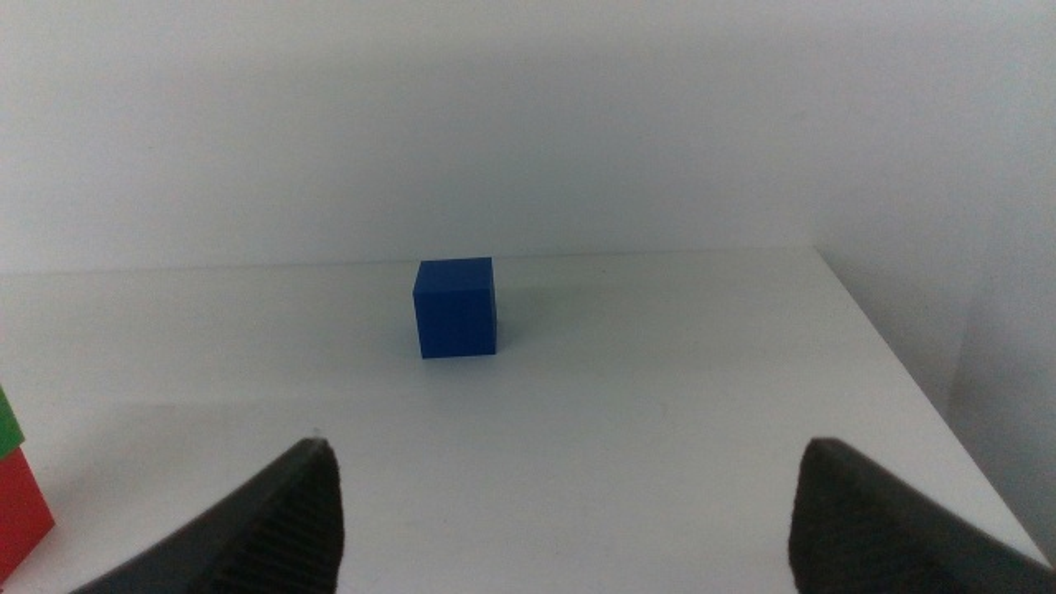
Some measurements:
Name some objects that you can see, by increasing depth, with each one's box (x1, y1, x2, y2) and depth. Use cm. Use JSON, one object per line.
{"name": "green block", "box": [0, 386, 25, 459], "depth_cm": 34.0}
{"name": "red block", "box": [0, 449, 54, 584], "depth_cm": 35.6}
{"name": "blue cube", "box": [412, 257, 497, 358], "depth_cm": 48.5}

